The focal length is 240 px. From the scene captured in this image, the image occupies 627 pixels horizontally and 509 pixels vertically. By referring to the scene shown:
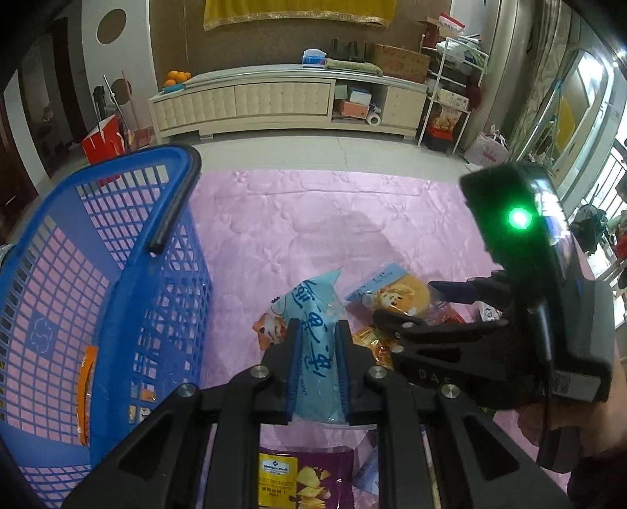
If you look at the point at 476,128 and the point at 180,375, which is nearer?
the point at 180,375

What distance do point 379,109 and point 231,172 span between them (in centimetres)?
133.0

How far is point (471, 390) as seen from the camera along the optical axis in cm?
7.8

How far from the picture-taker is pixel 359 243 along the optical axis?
0.254 meters

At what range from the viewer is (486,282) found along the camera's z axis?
15.4 cm

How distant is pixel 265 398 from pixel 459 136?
1.803 metres

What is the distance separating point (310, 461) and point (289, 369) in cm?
11.1

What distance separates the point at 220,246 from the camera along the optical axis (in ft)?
0.791

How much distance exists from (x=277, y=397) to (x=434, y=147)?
1.711 m

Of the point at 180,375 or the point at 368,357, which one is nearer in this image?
the point at 368,357

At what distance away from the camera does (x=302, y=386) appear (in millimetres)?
108

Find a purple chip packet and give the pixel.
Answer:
(306, 482)

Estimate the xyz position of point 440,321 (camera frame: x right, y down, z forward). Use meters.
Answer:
(0.108, 0.051, 0.187)

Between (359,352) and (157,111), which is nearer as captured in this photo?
(359,352)

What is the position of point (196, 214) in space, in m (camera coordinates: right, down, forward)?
(-0.150, -0.060, 0.267)

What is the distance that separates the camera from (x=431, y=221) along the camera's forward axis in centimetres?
28.6

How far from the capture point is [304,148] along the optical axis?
3.969 ft

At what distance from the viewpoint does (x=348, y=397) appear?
68 millimetres
